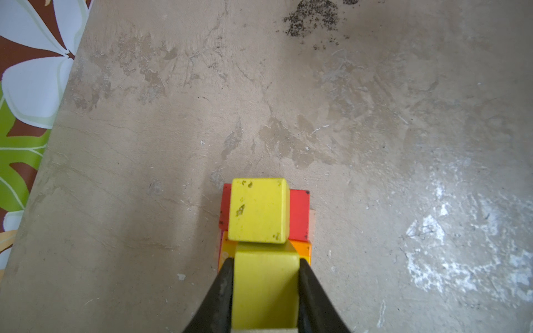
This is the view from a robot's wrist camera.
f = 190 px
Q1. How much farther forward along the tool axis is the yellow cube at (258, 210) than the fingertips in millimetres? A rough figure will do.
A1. 12 mm

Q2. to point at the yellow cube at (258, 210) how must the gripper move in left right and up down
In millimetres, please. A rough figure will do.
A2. left by 3 mm, then up by 27 mm

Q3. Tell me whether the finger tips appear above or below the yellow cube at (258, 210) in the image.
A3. below

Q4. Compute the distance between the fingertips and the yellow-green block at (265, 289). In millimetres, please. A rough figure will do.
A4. 14 mm

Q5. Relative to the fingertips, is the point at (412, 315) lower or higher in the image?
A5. lower

